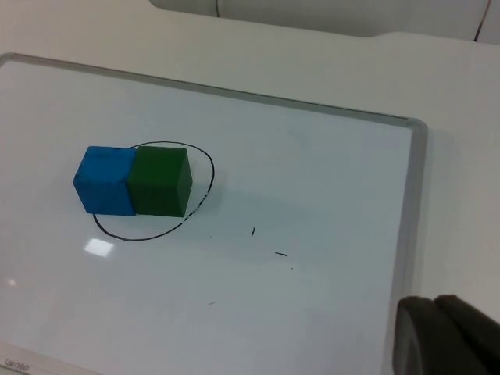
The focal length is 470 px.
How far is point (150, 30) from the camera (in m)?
0.71
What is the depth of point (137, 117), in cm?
57.3
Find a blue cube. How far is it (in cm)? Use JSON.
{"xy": [99, 181], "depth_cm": 43.9}
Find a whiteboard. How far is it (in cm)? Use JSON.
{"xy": [201, 298], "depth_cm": 41.0}
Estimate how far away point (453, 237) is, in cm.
44.8
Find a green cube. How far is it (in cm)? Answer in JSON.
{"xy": [160, 180], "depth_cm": 43.6}
